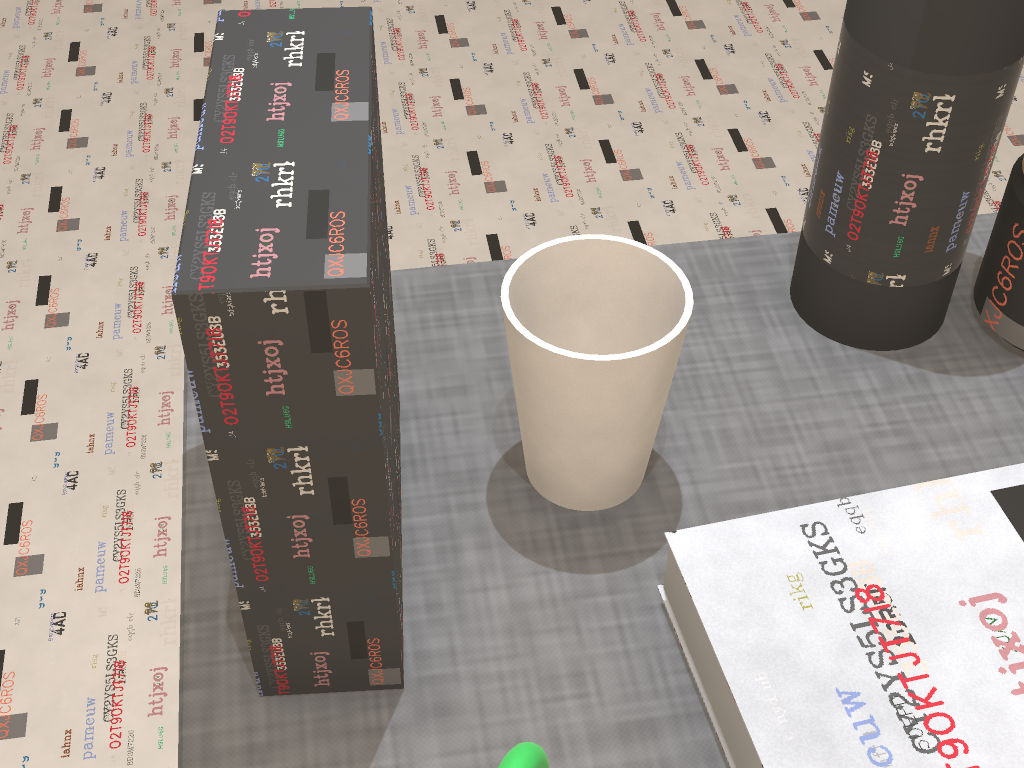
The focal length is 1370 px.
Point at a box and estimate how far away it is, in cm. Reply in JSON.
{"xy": [298, 345], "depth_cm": 38.7}
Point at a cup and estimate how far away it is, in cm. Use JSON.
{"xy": [589, 396], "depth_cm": 51.5}
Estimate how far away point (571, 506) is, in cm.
57.5
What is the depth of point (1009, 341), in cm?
64.3
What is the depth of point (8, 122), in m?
1.90
